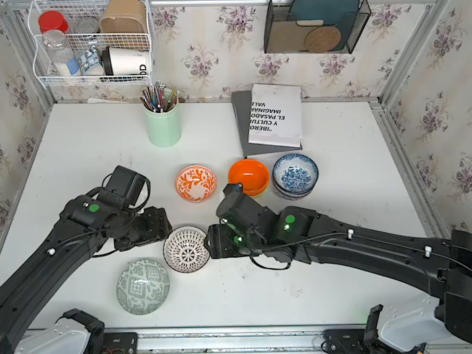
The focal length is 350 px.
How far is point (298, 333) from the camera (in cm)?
78.3
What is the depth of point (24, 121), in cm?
112.0
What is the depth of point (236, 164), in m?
0.973
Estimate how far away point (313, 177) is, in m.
0.942
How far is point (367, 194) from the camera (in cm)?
98.1
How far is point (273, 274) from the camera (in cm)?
85.8
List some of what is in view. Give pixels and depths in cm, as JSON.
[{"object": "white wire basket", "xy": [80, 42], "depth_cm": 95.5}, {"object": "pens in cup", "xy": [158, 97], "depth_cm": 104.2}, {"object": "mint green pen cup", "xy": [164, 128], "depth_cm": 105.3}, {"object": "white black cylinder", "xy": [116, 61], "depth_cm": 94.3}, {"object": "red lid jar", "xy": [49, 20], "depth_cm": 93.5}, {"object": "grey book", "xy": [241, 99], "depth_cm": 123.7}]
